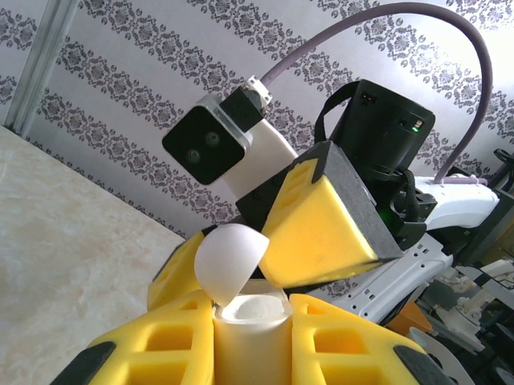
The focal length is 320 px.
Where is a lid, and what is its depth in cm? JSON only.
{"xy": [230, 252], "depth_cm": 8.0}
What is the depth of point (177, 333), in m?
0.070
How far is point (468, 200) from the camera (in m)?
0.370
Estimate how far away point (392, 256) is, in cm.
12.3
